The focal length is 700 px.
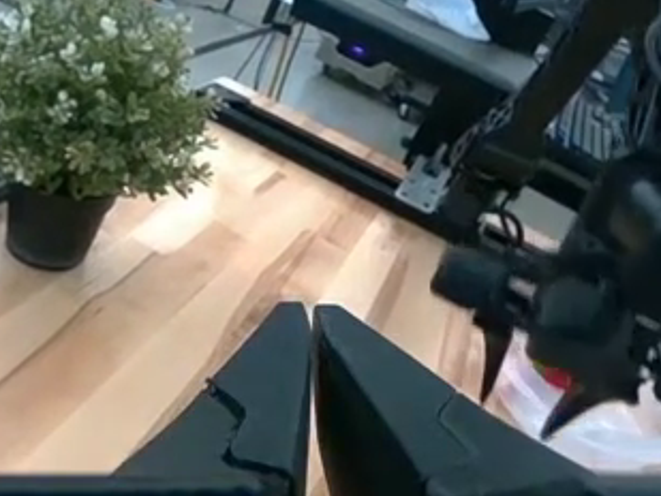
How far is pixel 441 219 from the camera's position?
2.930 ft

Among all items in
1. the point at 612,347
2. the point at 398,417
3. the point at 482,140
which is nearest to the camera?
the point at 398,417

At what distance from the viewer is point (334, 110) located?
12.917ft

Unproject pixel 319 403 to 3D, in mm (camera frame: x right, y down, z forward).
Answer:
(-2, 20, 92)

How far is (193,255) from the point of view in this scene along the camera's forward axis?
628 mm

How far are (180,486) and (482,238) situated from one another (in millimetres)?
892

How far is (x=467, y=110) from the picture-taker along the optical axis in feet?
3.938

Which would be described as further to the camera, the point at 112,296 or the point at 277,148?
the point at 277,148

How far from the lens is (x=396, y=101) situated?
14.895ft

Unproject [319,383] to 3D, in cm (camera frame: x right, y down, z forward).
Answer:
(-0.2, 1.7, 9.0)

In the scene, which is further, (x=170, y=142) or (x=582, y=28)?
(x=582, y=28)

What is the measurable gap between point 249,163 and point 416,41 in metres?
0.498

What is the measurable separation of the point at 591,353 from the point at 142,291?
33.0 cm

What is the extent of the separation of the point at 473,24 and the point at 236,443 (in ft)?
4.721

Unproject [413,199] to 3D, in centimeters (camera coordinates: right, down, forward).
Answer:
(10.4, -6.3, 90.5)

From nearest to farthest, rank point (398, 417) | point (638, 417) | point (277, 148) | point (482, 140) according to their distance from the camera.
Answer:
point (398, 417), point (638, 417), point (482, 140), point (277, 148)

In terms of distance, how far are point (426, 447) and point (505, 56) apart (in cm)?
138.0

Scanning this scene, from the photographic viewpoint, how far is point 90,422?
428mm

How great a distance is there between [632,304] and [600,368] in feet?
0.165

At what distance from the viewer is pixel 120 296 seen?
0.540 meters

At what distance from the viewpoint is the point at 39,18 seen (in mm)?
425

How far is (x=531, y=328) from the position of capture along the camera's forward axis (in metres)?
0.461

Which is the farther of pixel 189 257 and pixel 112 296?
pixel 189 257
